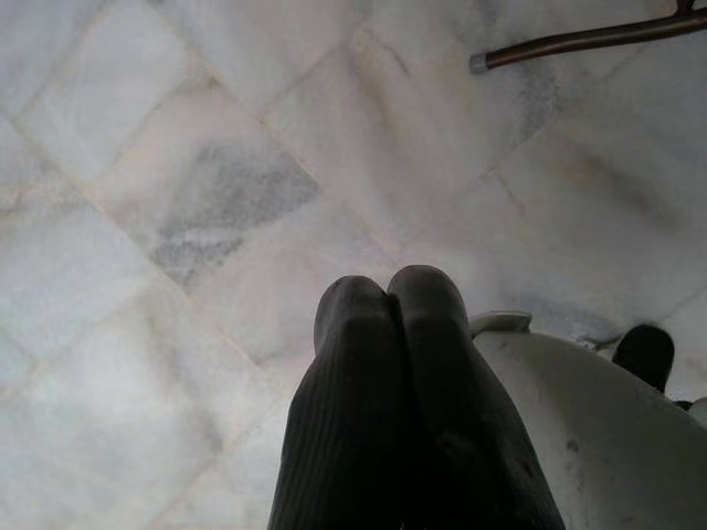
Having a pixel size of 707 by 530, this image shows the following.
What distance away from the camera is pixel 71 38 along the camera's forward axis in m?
0.66

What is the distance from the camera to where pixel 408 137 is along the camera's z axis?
64.4 centimetres

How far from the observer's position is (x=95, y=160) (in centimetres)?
66.4

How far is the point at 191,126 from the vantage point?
65.6 centimetres

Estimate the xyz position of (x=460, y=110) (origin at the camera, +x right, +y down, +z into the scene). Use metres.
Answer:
(0.149, -0.224, 0.640)

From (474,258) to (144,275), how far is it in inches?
19.20

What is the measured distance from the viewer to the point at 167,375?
2.202ft

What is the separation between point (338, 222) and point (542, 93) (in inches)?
13.60

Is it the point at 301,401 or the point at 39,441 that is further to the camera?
the point at 39,441

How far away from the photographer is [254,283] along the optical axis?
660mm

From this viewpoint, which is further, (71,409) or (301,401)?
(71,409)

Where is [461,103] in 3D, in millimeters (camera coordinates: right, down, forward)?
(151, -235, 639)

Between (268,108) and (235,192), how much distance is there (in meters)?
0.13

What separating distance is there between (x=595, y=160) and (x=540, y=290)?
0.20 meters

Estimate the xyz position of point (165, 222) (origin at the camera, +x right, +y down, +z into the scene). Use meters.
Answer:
(-0.283, -0.066, 0.662)

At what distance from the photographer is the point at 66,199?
66.7cm

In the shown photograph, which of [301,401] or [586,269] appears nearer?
[301,401]

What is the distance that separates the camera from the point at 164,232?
663 mm

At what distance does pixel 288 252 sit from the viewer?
65.6 centimetres

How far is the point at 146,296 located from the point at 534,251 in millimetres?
573
